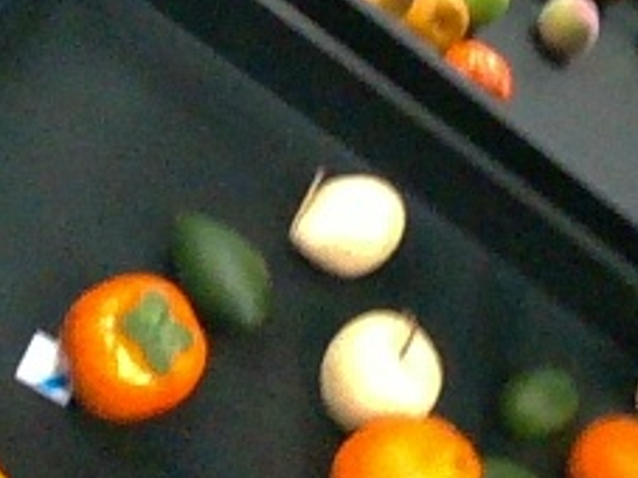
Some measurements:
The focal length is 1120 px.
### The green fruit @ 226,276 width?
2.5 in.

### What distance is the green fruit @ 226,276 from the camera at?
29.7 in.

